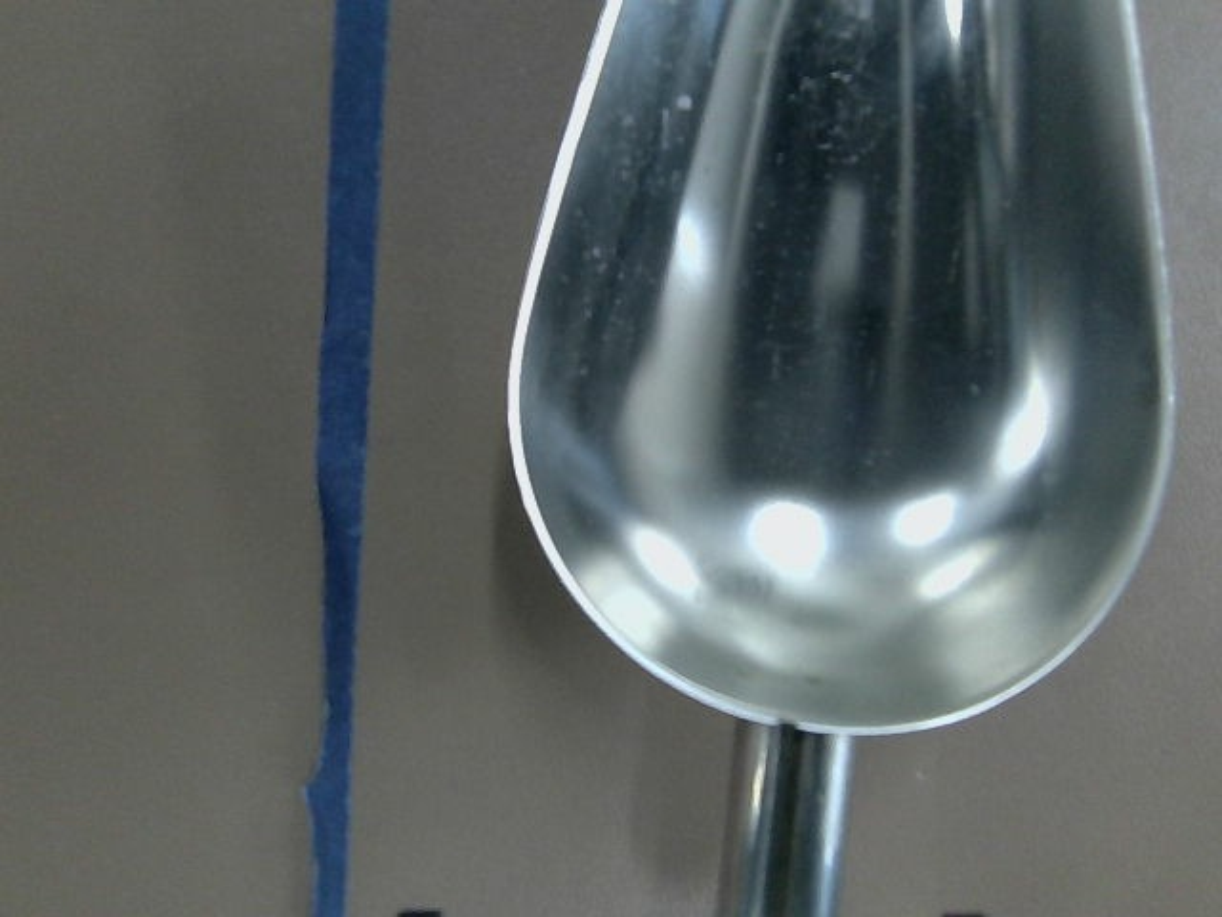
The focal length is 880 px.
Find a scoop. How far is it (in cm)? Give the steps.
Pixel: (842, 367)
Opposite edges: (514, 457), (1167, 457)
Size in the image = 1167 - 514 = 653 px
Real size ~ 12.2 cm
Distance from the camera = focal length * real size / size in the image = 880 * 12.2 / 653 = 16.4 cm
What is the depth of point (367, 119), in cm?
16.4
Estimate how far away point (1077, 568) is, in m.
0.160
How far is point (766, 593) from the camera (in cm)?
14.8
